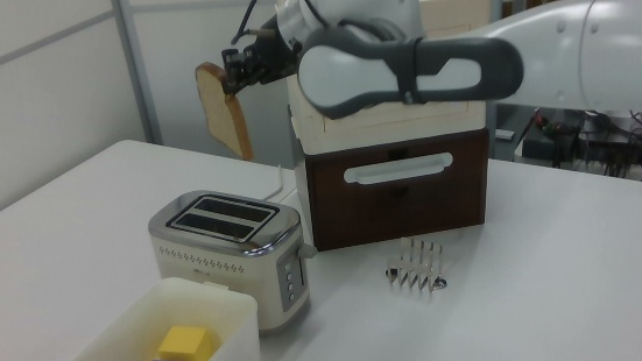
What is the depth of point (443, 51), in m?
0.69
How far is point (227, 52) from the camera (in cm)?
95.5
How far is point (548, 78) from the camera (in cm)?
67.4
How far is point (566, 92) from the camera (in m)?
0.68
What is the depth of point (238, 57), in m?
0.96
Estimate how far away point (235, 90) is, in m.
1.06
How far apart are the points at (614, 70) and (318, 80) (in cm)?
29.7
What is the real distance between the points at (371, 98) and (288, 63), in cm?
22.0
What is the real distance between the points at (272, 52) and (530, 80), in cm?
37.5
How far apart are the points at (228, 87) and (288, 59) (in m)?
0.15
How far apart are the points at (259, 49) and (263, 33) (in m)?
0.02
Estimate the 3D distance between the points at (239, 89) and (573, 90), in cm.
53.0
